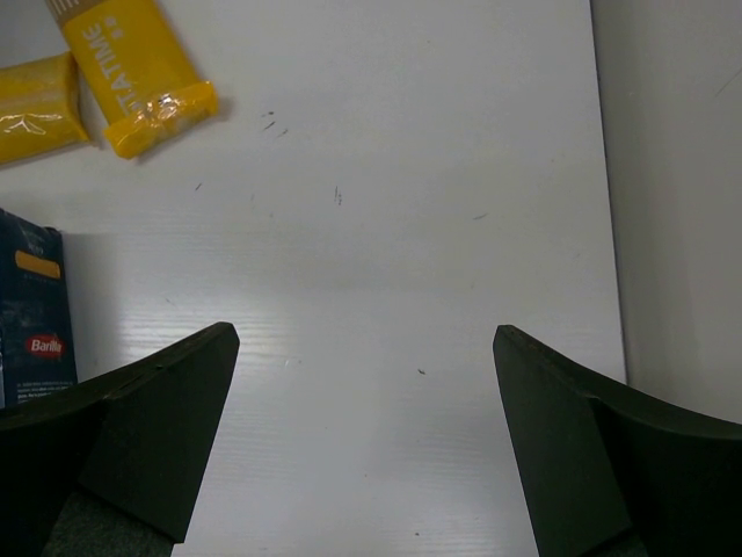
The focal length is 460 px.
Prompt: How far do the fingertips need to slide left or right to match up with the dark blue box at pixel column 29, row 313?
Response: 237 millimetres left

Prompt: How far forward must the end effector still travel before its fingertips draw level with the dark blue box at pixel column 29, row 313?
Response: 96 millimetres

